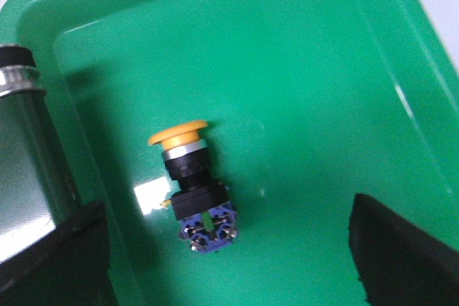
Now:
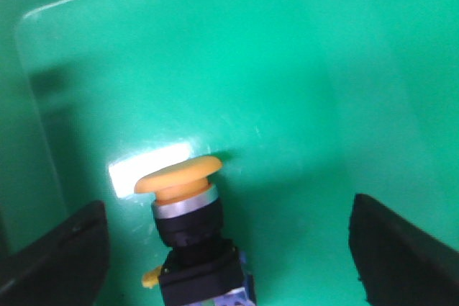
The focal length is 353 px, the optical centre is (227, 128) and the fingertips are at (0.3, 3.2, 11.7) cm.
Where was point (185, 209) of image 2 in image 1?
[184, 152]
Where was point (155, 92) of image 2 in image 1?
[158, 85]
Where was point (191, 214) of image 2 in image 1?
[188, 155]
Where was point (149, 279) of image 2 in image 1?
[164, 202]
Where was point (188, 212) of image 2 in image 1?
[186, 153]
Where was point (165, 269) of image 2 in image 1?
[174, 195]
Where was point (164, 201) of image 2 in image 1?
[169, 149]
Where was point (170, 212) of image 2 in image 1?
[174, 154]
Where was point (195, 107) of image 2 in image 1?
[187, 94]
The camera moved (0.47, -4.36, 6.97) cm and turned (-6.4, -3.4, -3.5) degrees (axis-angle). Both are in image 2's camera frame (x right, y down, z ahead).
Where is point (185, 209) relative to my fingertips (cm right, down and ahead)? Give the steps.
Same point in image 1: (184, 152)
Lens distortion: small
With the camera's turn undone = (184, 152) rotated by (6.4, 3.4, 3.5) degrees = (205, 110)
Shift in y = 110 − 209 = -99 px
Pixels from centre = 110 − 128 = -18 px
Depth = (focal length × move down − pixels from centre × move ahead) / shift = (353 × (-4.36) − (-18) × 6.97) / (-99) = (-1539.08 − (-125.46)) / (-99) = -1413.62 / (-99) = 14.3 cm
Right of the camera = (x − centre x) × depth / focal length = (185 − 227) × 14.3 / 353 = -1.7 cm
Down from the camera = (y − centre y) × depth / focal length = (209 − 128) × 14.3 / 353 = 3.3 cm
Offset = (right, down, depth) − fingertips = (-1.7, 3.3, 14.3) − (0.3, 3.2, 11.7) = (-2.0, 0.1, 2.6) cm
Would the fingertips close on that exact spot? no
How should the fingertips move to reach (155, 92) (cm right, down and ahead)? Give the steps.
Same point in image 1: (158, 85)
Lens distortion: small
With the camera's turn undone = (158, 85) rotated by (6.4, 3.4, 3.5) degrees = (182, 41)
Shift in y = 41 − 92 = -51 px
Pixels from centre = 41 − 128 = -87 px
Depth = (focal length × move down − pixels from centre × move ahead) / shift = (353 × (-4.36) − (-87) × 6.97) / (-51) = (-1539.08 − (-606.39)) / (-51) = -932.69 / (-51) = 18.3 cm
Right of the camera = (x − centre x) × depth / focal length = (155 − 227) × 18.3 / 353 = -3.7 cm
Down from the camera = (y − centre y) × depth / focal length = (92 − 128) × 18.3 / 353 = -1.9 cm
Offset = (right, down, depth) − fingertips = (-3.7, -1.9, 18.3) − (0.3, 3.2, 11.7) = (-4.0, -5.1, 6.6) cm
Would the fingertips close on that exact spot? no
